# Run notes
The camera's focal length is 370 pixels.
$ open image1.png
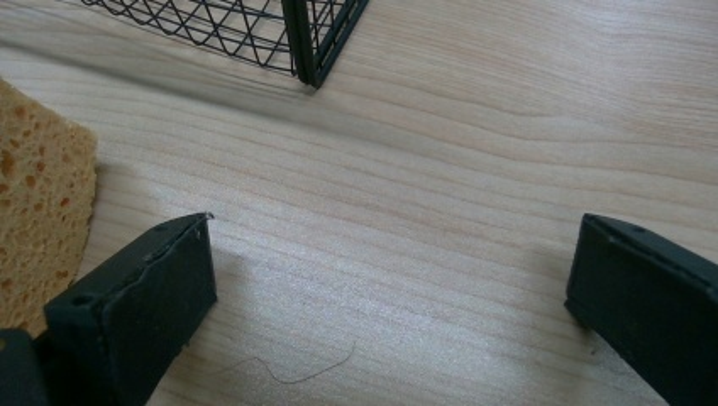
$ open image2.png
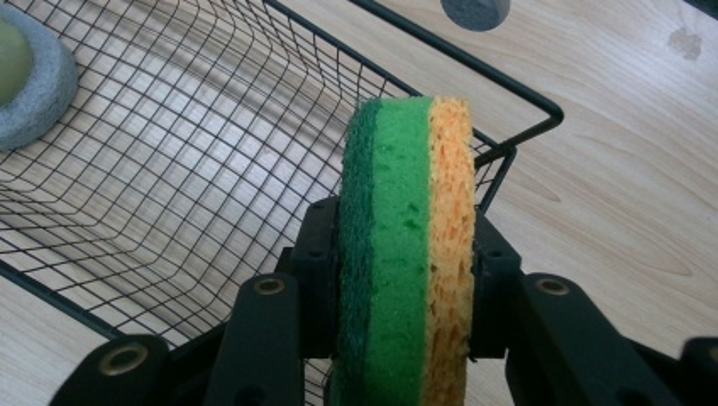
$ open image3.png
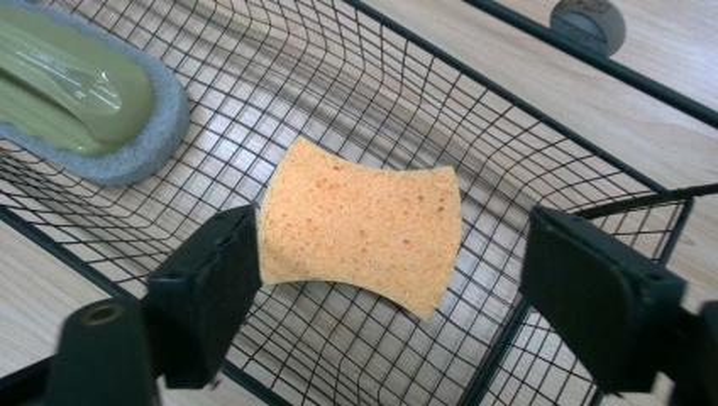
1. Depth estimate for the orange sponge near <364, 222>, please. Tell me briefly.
About 183 millimetres from the camera.
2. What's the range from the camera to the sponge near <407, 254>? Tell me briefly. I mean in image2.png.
About 68 millimetres.
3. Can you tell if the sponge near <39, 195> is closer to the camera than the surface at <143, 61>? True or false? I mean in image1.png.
true
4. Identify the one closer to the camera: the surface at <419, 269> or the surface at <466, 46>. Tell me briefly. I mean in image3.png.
The surface at <419, 269> is nearer.
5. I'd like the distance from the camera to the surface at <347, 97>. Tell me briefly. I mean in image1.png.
Depth: 125 millimetres.
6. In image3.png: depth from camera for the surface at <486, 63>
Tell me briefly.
It's about 234 millimetres away.
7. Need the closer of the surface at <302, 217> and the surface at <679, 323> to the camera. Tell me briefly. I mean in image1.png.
The surface at <679, 323> is nearer.
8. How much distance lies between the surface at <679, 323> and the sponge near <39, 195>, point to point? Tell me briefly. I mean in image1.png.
Somewhere around 131 millimetres.
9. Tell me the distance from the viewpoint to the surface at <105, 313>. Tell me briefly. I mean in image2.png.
That's 205 millimetres.
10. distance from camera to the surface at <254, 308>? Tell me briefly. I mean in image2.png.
Close to 65 millimetres.
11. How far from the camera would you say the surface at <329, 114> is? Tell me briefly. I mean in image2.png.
Roughly 231 millimetres from the viewpoint.
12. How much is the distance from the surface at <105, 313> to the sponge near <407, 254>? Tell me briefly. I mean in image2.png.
Looks like 210 millimetres.
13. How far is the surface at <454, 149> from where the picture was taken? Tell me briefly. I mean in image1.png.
Close to 115 millimetres.
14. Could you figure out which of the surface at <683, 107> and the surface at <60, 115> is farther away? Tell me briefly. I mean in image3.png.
My answer is the surface at <60, 115>.
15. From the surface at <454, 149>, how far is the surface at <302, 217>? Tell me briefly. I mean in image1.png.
Best guess: 51 millimetres.
